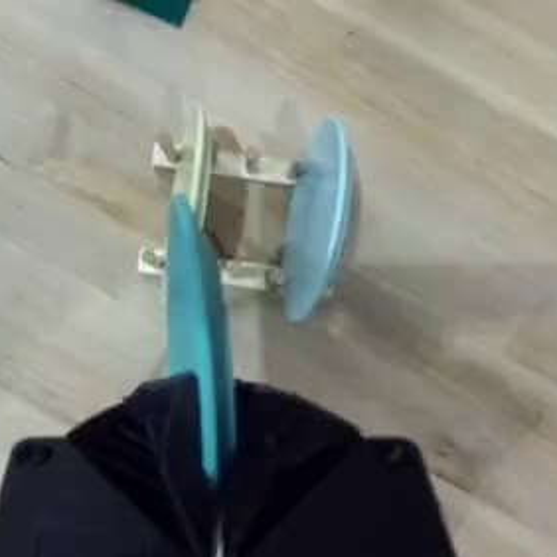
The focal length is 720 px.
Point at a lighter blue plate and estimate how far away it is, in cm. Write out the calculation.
Position in the image: (317, 228)
Edge pixels: (305, 317), (333, 119)
Apparent size = √((333 - 305)² + (317 - 119)²) = 200 px
True size ≈ 10.5 cm
Depth = focal length × true size / apparent size = 720 × 10.5 / 200 = 37.8 cm
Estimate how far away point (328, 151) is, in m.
0.386
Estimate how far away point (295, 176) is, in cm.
45.3
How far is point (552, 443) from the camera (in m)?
0.477
